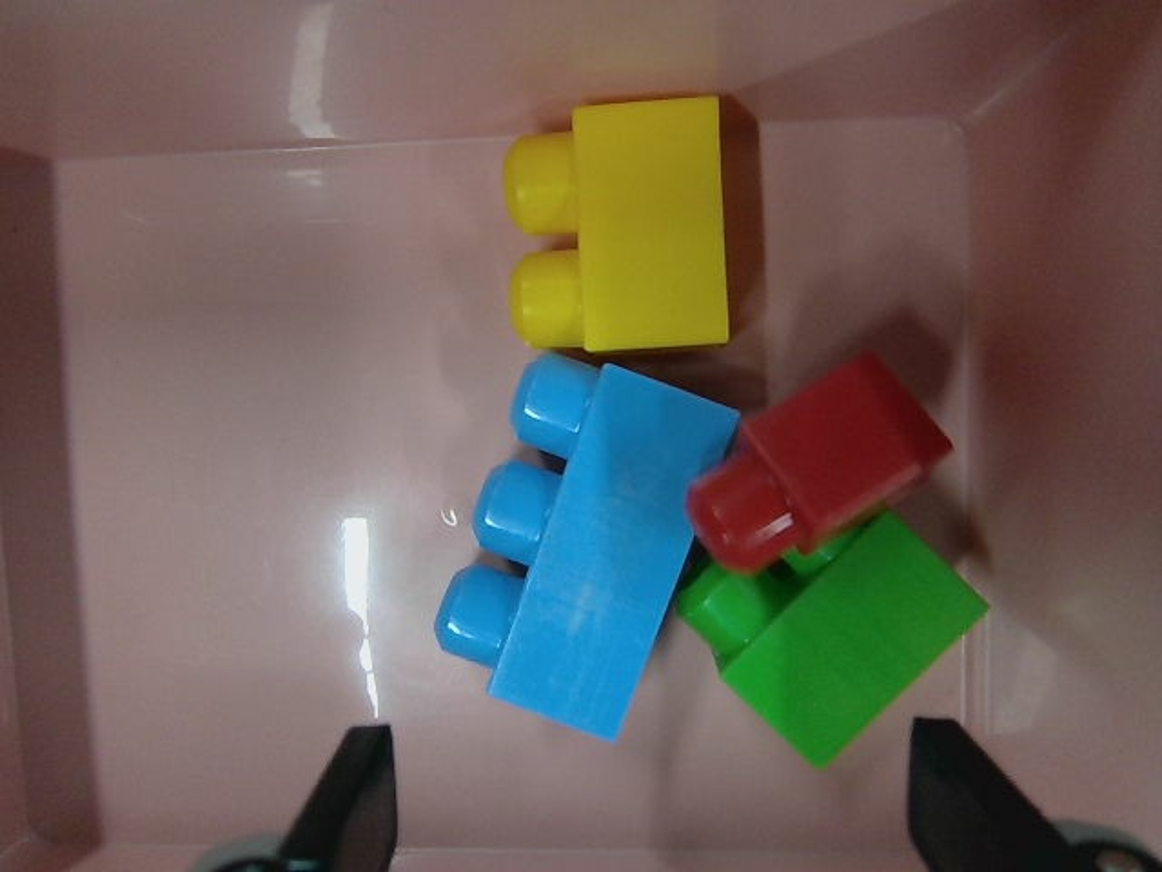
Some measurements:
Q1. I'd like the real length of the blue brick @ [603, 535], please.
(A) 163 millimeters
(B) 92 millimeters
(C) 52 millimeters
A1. B

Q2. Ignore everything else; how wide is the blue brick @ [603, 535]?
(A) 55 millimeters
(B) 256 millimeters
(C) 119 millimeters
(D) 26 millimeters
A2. A

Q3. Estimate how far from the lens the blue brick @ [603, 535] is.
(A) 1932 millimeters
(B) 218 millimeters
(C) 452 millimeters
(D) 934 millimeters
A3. B

